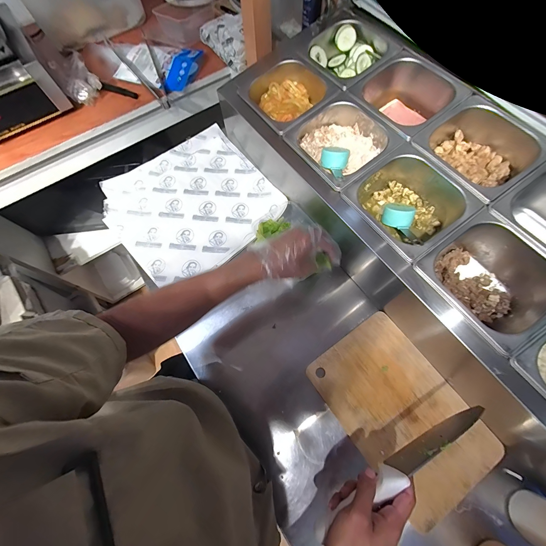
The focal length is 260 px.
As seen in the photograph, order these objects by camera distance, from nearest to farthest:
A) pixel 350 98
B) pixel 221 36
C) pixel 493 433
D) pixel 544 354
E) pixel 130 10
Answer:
pixel 544 354 < pixel 493 433 < pixel 350 98 < pixel 221 36 < pixel 130 10

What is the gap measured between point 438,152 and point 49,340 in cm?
68.2

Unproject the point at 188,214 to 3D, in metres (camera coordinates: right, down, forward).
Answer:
(-0.206, -0.142, 0.631)

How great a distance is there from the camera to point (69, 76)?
2.155 ft

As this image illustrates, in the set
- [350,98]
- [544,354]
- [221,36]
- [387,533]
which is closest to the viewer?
[387,533]

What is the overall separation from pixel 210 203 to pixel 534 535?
2.670 ft

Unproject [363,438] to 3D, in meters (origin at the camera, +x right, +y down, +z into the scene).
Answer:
(0.156, 0.286, 0.444)

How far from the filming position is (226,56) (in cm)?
71.2

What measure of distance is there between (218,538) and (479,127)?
29.13 inches

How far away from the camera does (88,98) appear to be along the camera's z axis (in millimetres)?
679

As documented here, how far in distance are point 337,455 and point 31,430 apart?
0.46m

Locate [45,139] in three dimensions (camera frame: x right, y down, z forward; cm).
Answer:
(-60.2, -35.4, 68.2)

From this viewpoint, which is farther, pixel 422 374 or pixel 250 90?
pixel 250 90

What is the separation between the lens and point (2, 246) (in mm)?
835

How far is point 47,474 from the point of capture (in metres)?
0.15

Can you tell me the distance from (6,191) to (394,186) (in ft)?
3.14

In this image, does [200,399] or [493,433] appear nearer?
[200,399]

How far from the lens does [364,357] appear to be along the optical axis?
49.2 centimetres

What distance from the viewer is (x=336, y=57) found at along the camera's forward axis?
2.018 feet

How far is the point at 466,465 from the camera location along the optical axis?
422 millimetres

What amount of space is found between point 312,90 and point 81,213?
3.267 feet

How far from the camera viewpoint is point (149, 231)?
2.032 feet

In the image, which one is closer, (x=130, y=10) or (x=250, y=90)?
(x=250, y=90)
